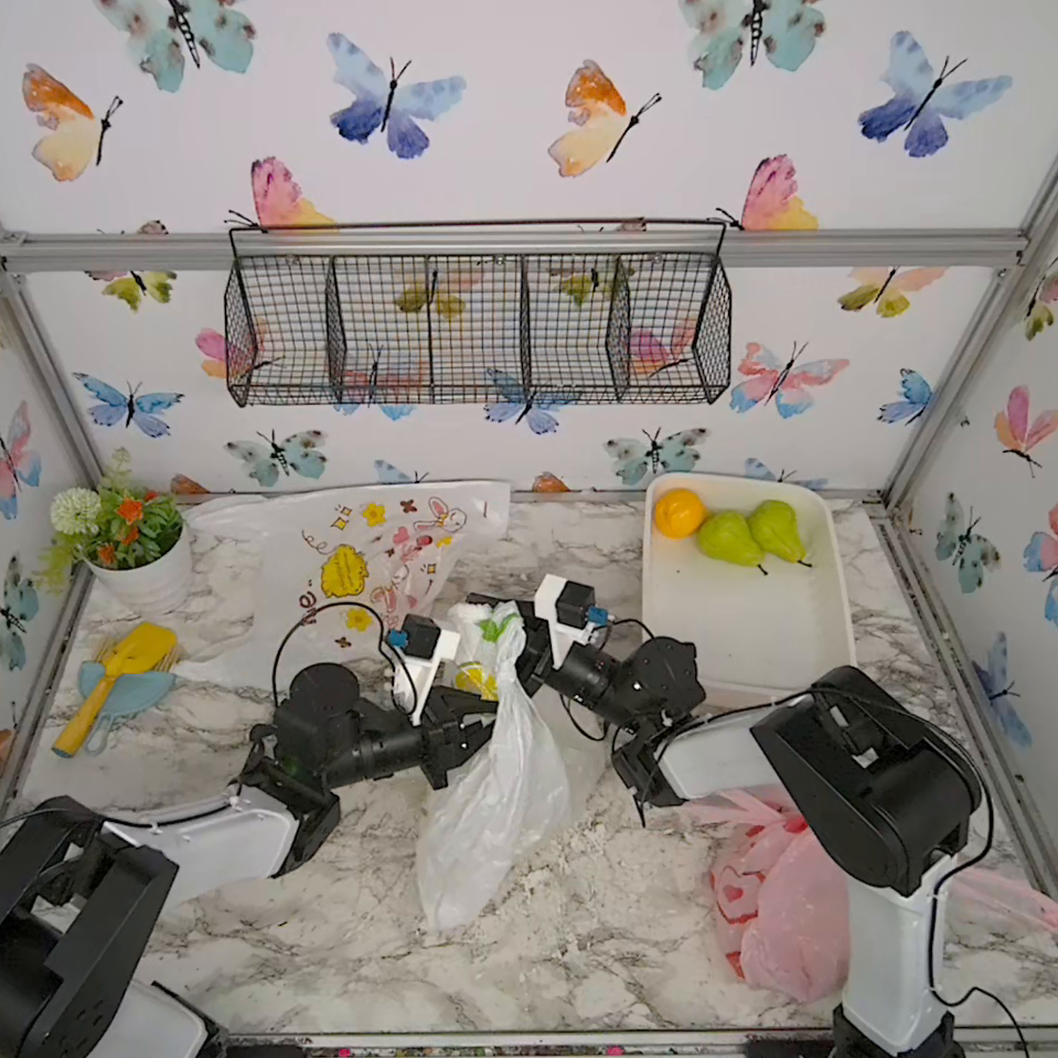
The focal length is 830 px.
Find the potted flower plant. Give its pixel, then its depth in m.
(134, 544), 1.011 m
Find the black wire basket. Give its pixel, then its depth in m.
(337, 313), 0.993 m
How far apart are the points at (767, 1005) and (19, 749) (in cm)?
89.6
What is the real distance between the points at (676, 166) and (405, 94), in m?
0.302
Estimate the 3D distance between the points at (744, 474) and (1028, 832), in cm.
57.6
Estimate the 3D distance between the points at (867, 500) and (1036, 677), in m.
0.349
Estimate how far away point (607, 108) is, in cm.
86.2
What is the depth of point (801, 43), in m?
0.814
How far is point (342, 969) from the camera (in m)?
0.825
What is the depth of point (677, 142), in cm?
88.3
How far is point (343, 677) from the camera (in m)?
0.689
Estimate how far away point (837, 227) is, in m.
0.954
